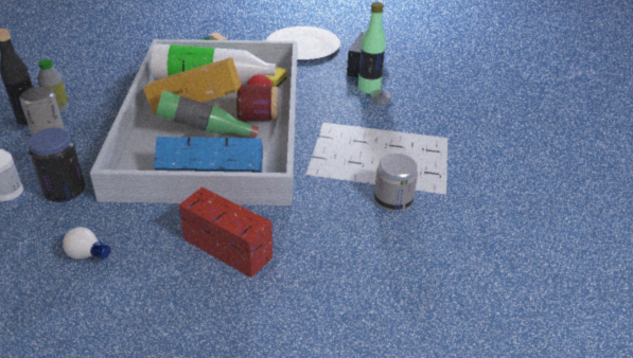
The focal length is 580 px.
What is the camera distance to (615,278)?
106.5 centimetres

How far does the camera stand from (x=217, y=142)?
1.198 metres

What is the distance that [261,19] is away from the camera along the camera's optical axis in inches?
74.48

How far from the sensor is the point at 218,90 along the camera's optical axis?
1324 millimetres

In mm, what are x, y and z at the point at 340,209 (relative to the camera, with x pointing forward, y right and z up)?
(1182, 49, -61)

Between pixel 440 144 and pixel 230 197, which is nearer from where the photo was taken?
pixel 230 197

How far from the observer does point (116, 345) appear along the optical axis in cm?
91.1

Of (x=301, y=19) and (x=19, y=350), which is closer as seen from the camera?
(x=19, y=350)

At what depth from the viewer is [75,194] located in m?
1.171

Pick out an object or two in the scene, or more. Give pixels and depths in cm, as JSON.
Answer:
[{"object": "can", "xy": [40, 109], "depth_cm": 127.5}, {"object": "jar", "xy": [396, 182], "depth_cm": 113.1}, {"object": "box", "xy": [196, 83], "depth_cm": 131.9}]

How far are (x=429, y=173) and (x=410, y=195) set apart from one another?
0.142 meters

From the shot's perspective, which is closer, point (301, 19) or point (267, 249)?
point (267, 249)

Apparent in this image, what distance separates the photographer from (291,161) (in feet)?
3.862

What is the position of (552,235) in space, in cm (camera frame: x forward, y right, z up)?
(114.4, 45.1, -10.8)

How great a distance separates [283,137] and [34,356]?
0.708m

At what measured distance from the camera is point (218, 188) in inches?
45.47

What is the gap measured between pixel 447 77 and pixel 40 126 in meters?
1.051

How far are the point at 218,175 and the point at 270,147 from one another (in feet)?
0.743
